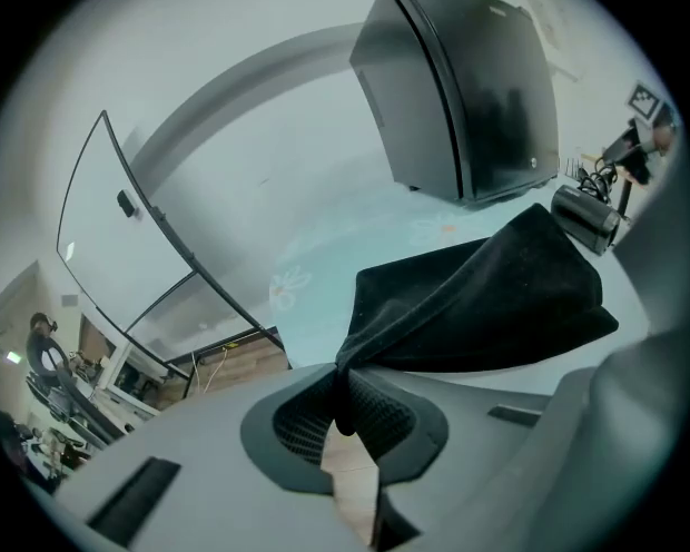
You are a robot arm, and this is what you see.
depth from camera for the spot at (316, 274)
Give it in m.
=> 0.344
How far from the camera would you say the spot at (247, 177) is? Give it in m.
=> 0.670
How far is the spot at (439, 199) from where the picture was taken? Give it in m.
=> 0.384
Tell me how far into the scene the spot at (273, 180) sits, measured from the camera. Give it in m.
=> 0.708
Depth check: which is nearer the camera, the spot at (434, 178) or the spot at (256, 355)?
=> spot at (434, 178)
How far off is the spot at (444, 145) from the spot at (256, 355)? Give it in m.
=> 1.599
